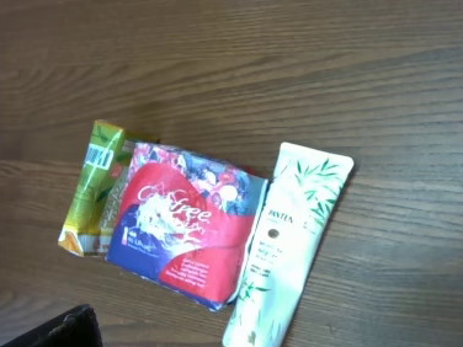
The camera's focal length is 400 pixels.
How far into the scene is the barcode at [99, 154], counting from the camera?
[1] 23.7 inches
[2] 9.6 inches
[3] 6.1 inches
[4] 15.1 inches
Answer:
[4] 15.1 inches
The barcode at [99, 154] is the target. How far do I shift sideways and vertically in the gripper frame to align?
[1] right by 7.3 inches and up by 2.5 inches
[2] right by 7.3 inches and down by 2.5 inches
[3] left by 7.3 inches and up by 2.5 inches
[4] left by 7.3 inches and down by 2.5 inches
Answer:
[4] left by 7.3 inches and down by 2.5 inches
